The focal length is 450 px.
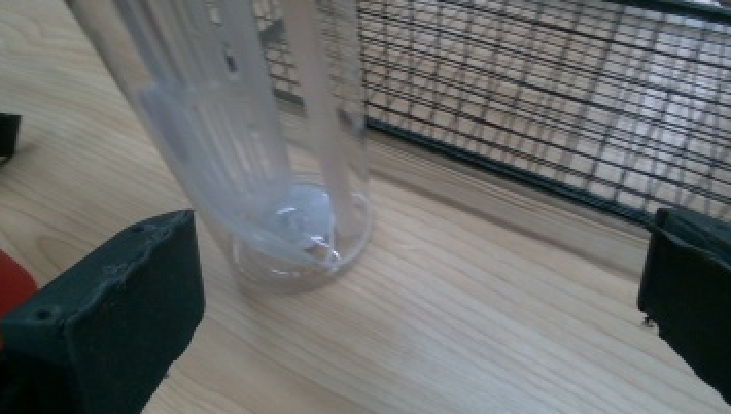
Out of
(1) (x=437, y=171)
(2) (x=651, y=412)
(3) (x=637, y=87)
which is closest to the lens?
(2) (x=651, y=412)

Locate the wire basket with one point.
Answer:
(565,62)

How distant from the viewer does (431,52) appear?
0.984ft

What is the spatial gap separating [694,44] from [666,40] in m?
0.017

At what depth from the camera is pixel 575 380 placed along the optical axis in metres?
0.167

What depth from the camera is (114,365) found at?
6.3 centimetres

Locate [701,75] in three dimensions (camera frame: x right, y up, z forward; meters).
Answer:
(0.197, 0.078, 0.252)

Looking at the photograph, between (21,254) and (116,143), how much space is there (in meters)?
0.078

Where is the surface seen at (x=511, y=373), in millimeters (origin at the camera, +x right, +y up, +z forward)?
(56, -64, 170)

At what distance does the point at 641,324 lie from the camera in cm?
17.7

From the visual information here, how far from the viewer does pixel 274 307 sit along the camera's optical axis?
0.194 m

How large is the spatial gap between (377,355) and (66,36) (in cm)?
34.4

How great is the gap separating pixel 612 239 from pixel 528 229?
0.038 meters

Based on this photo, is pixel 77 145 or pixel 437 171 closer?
pixel 437 171

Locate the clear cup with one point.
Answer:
(276, 155)

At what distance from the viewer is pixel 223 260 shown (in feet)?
0.692

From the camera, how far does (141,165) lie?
0.254 meters

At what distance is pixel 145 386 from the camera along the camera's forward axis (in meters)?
0.070

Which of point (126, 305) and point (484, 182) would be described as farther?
point (484, 182)
